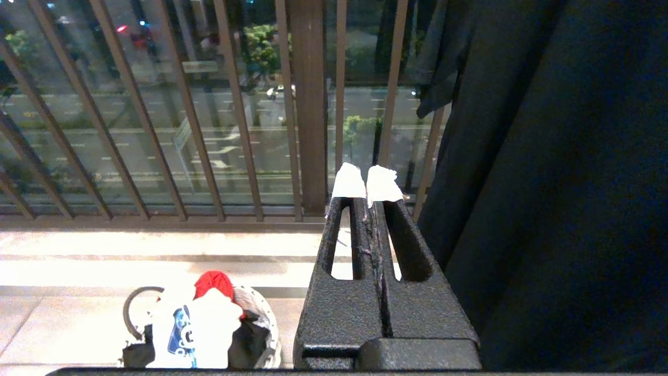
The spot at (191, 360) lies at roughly 687 millimeters from the camera.
